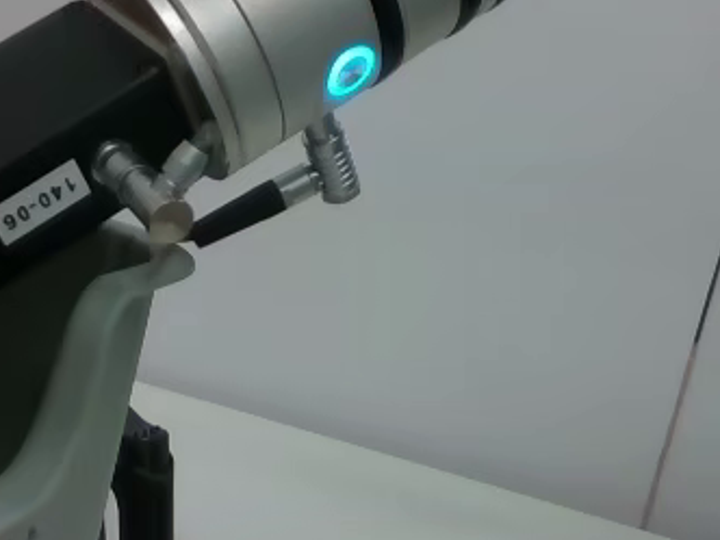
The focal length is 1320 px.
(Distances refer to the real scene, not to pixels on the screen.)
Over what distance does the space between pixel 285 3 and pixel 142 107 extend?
36mm

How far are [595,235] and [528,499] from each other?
0.164m

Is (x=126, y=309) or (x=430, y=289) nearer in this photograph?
(x=126, y=309)

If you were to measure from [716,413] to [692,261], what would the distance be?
0.303 feet

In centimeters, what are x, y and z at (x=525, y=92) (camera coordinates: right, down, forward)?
(9.8, -10.5, 79.2)

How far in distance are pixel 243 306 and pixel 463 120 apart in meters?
0.183

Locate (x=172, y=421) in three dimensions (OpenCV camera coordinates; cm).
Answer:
(-11.3, 9.1, 78.7)

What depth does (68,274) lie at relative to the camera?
0.328 m

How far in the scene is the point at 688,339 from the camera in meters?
0.791

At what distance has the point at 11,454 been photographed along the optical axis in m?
0.340

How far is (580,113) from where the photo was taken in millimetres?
788

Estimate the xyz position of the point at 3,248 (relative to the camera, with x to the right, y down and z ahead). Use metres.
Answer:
(-0.072, -0.004, 0.267)

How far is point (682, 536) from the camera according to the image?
2.646ft

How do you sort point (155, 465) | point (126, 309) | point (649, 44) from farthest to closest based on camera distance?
point (649, 44) → point (155, 465) → point (126, 309)

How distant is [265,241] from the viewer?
83.6 centimetres

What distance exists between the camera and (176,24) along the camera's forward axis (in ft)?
0.869

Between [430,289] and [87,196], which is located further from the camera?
[430,289]

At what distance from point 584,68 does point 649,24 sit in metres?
0.043

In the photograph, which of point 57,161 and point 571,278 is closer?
point 57,161

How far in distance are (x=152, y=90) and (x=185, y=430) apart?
53.0 cm

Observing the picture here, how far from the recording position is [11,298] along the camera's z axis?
33.4 cm

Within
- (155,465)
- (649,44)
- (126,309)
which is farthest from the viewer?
(649,44)

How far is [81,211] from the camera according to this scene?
0.893 ft
